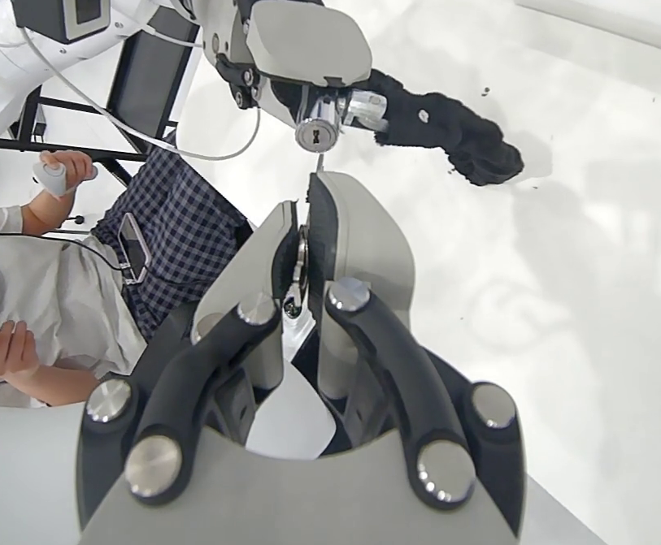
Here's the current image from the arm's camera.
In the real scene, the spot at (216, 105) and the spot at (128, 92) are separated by 80.8 cm, point to point.
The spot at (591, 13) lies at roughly 27.6 cm from the camera.
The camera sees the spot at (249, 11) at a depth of 16.0 cm.
